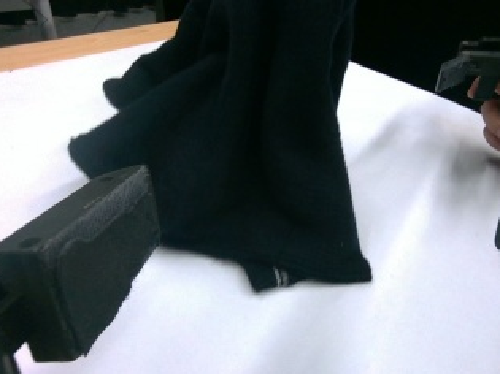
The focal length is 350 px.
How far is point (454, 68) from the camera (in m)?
0.315
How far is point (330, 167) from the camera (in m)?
0.212
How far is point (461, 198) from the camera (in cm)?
34.5
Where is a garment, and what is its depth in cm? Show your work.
Location: (243, 143)
Opposite edges: (70, 154), (338, 139)
Span in the image = √((338 − 70)² + (154 − 139)²) = 268 px
Real span ≈ 16.4 cm
Distance from the camera = focal length × real span ÷ span in the image = 350 × 16.4 ÷ 268 = 21.4 cm
